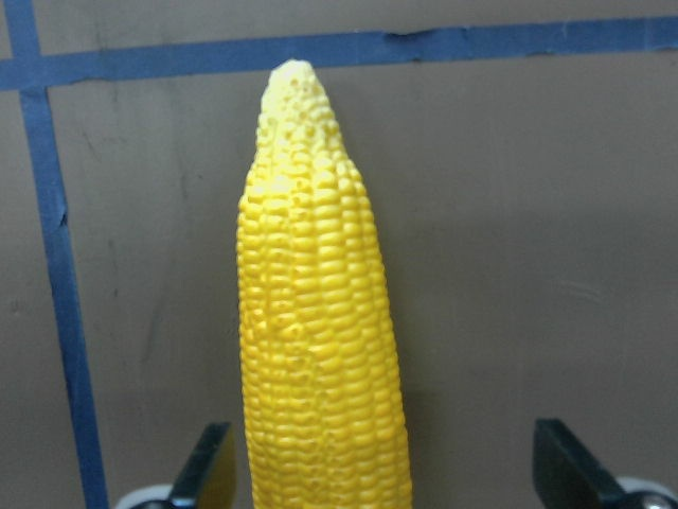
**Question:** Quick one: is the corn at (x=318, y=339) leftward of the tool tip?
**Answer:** Yes.

